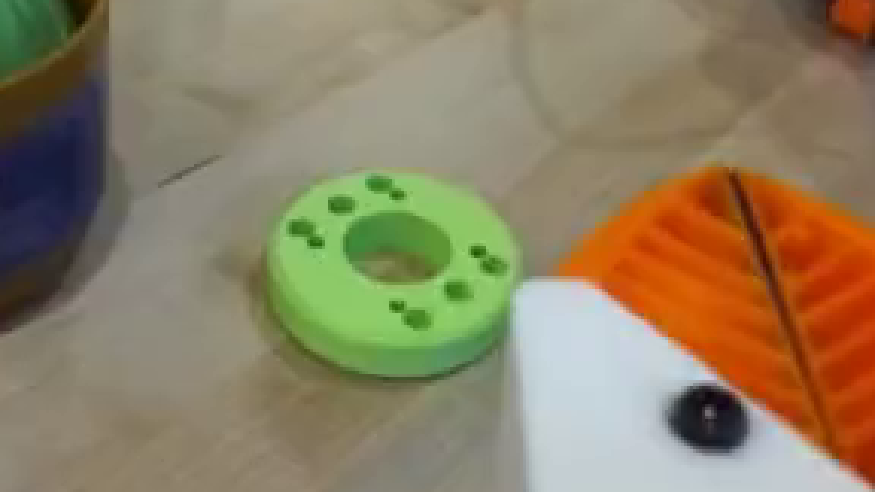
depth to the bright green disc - 41.0 cm.
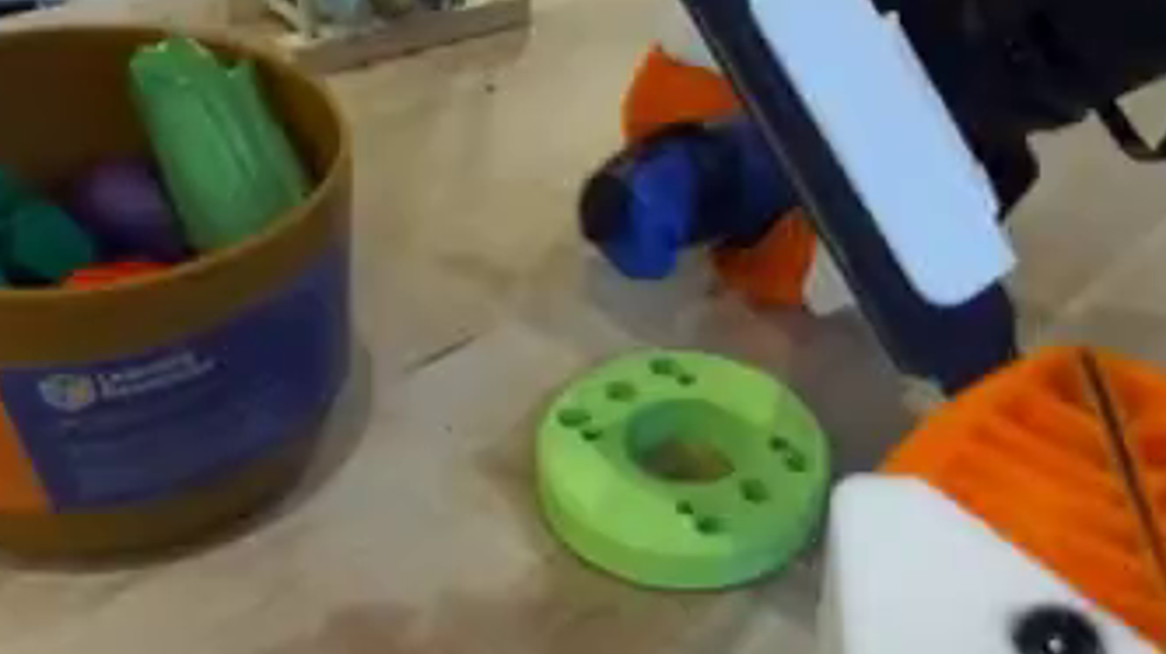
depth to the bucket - 30.3 cm.
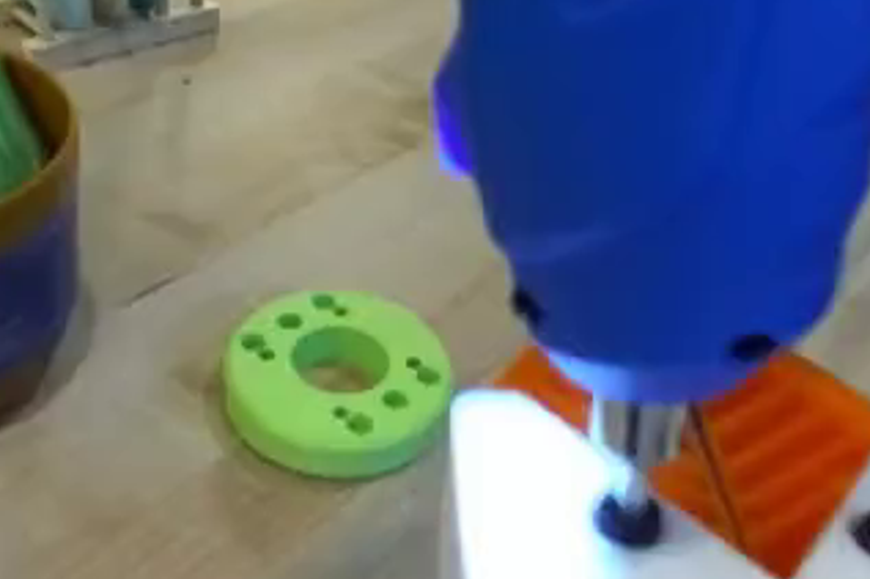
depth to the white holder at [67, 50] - 57.5 cm.
